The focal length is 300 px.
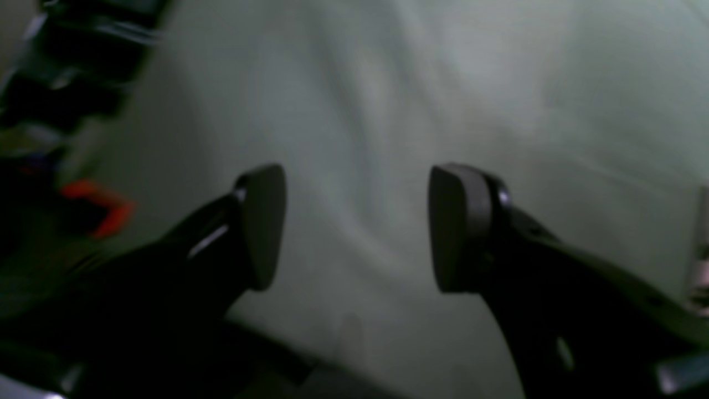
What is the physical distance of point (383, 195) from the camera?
0.765 ft

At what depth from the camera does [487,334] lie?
0.207 m

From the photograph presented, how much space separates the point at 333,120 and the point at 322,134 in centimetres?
1.5

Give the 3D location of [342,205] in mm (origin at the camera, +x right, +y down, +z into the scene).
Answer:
(-14, 2, 235)

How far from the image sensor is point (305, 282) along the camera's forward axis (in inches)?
8.94

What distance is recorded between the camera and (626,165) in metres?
0.217

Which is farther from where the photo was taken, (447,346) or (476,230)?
(447,346)

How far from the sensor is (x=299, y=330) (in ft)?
0.726

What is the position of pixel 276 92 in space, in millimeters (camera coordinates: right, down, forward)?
(-72, -95, 259)

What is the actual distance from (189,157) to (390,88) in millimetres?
179

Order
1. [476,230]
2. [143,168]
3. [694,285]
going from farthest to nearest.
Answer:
[143,168]
[694,285]
[476,230]

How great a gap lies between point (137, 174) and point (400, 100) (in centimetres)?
23.1

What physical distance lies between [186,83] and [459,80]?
23.8cm

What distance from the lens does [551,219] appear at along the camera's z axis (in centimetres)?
21.6

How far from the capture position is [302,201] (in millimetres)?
238

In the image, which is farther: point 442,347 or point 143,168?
point 143,168

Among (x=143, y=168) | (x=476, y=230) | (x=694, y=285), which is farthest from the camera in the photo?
(x=143, y=168)

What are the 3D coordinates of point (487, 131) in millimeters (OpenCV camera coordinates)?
(99, -55, 233)

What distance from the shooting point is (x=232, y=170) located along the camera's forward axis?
9.77 inches

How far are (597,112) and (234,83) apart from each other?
0.975ft

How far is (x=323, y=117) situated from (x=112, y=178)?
18.9 cm

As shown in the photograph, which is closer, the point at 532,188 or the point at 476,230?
the point at 476,230

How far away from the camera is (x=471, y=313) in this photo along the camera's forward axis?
21.1 cm
